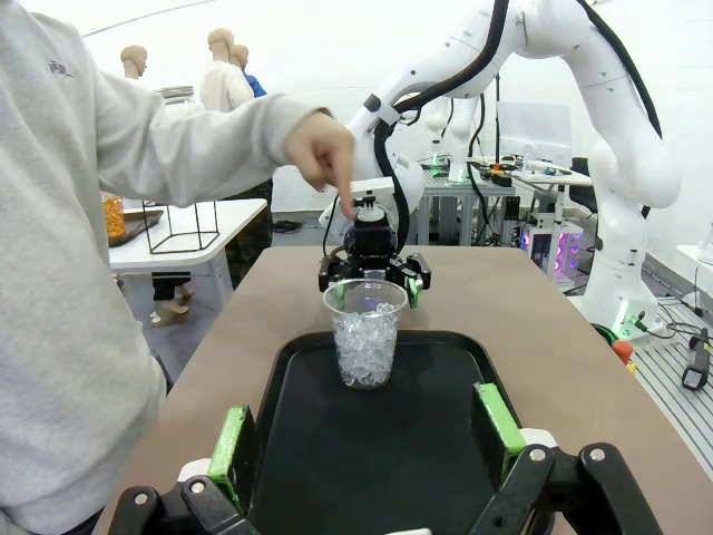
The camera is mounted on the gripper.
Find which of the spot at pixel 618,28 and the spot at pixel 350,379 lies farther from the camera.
The spot at pixel 618,28
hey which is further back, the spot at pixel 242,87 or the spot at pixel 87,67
The spot at pixel 242,87
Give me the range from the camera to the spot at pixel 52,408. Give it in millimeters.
282mm
